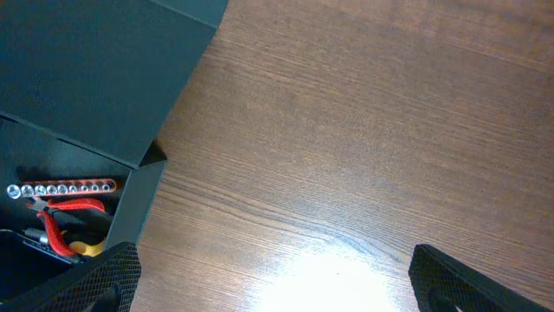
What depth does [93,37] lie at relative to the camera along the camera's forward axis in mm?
293

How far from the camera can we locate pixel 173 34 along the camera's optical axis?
1.026ft

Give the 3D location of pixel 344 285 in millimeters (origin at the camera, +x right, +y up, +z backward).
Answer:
(91, -170, -364)

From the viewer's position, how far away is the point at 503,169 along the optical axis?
350 mm

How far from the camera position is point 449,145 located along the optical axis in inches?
13.62

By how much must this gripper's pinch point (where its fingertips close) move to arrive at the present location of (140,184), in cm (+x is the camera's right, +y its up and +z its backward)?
(-14.1, 0.4, -20.1)

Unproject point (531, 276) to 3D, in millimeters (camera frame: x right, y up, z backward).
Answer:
(338, -159, -366)

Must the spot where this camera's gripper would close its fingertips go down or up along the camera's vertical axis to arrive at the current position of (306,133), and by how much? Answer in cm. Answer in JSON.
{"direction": "up", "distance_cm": 6.1}

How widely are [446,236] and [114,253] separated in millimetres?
392

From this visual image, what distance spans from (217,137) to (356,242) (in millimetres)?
219

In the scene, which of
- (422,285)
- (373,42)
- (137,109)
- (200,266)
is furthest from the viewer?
(200,266)

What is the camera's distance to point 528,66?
337 mm

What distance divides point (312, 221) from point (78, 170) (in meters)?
0.296

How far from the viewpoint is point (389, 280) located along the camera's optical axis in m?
0.364

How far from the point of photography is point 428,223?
35.6 cm

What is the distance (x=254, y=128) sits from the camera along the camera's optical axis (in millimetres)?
341

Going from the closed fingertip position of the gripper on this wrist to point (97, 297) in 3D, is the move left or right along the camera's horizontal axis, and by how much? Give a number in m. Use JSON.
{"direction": "left", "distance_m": 0.047}

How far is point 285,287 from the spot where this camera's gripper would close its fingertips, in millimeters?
302

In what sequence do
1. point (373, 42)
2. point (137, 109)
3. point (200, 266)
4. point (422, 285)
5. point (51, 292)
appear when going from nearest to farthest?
point (51, 292) → point (422, 285) → point (137, 109) → point (373, 42) → point (200, 266)

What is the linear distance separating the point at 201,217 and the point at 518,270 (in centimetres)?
41.9

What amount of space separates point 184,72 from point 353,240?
284mm

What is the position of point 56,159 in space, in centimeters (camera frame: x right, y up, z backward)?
(-26.6, -0.5, -33.9)

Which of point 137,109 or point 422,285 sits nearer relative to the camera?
point 422,285

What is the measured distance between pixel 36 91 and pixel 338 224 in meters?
0.352

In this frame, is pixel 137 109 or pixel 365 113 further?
pixel 365 113

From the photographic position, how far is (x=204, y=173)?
34.6 centimetres

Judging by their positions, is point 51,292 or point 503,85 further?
point 503,85
